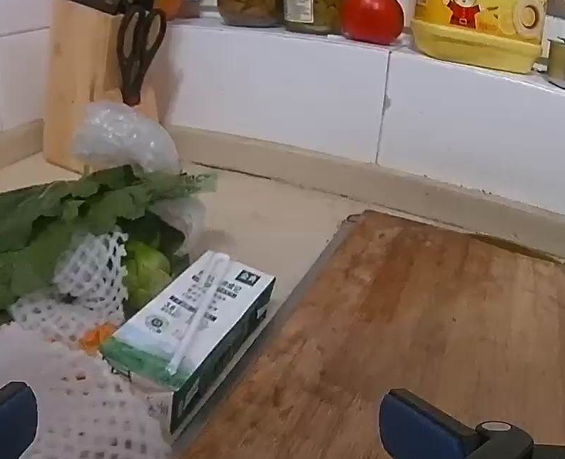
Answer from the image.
larger camera distance the point at x=562, y=294 or the point at x=291, y=143: the point at x=291, y=143
the point at x=236, y=453 distance to camera: 247mm
the point at x=187, y=182 distance to camera: 387mm
depth reading for the point at x=458, y=321: 365mm
camera depth of the point at x=419, y=279: 408mm
